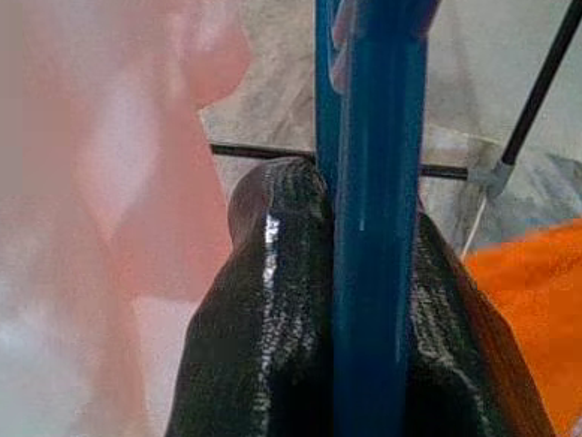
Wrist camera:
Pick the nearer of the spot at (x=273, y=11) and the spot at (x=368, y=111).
spot at (x=368, y=111)

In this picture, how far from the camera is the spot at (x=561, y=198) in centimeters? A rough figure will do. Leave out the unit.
90

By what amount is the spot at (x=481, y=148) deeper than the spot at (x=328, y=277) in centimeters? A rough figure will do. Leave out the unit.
83

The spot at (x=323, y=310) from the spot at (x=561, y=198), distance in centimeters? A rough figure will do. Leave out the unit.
92

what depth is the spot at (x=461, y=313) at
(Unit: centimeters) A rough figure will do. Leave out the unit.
6

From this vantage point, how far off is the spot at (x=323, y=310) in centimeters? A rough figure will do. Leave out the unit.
6

